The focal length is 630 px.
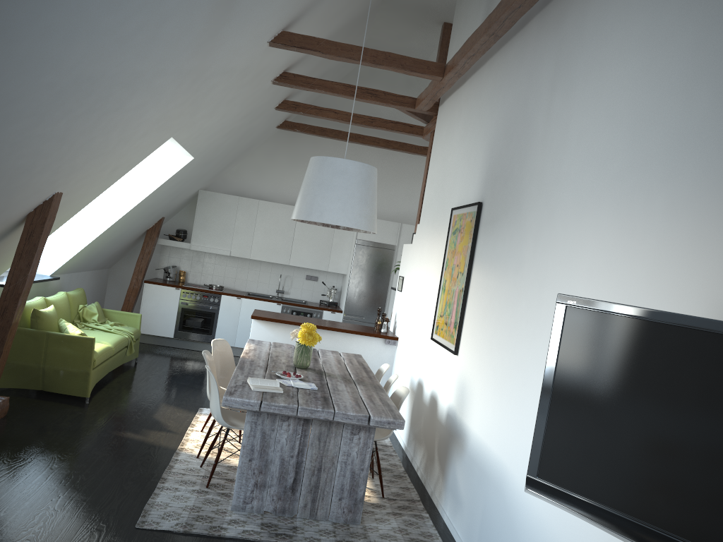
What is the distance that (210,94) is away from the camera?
566 centimetres

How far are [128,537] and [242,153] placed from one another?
6.76 m

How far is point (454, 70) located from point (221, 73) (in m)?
2.02

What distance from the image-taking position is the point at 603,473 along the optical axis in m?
1.79

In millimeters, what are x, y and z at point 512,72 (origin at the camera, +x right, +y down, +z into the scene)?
(1101, -1445, 4553)

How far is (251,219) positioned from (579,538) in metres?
7.55

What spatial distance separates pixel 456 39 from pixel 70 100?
4.24m

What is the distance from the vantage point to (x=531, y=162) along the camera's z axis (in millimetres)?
3897

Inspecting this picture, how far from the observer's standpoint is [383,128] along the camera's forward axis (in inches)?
328

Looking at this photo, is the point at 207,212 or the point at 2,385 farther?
the point at 207,212

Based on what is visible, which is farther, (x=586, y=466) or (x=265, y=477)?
(x=265, y=477)

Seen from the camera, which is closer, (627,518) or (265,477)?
(627,518)

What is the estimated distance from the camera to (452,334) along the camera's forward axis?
4.91 m

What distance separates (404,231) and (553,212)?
6050mm

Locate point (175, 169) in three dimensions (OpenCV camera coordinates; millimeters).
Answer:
(-2190, -1201, 7369)

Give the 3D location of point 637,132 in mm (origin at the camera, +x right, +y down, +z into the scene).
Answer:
(1191, -599, 2705)

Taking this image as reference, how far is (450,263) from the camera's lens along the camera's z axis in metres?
5.30

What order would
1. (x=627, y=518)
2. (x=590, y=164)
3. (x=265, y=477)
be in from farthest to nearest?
1. (x=265, y=477)
2. (x=590, y=164)
3. (x=627, y=518)

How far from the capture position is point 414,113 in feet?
24.2

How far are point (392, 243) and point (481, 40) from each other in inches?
195

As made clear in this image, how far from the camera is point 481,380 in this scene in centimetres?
415

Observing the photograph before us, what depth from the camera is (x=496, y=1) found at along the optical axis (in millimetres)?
5326

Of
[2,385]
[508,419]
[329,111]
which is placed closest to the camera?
[508,419]
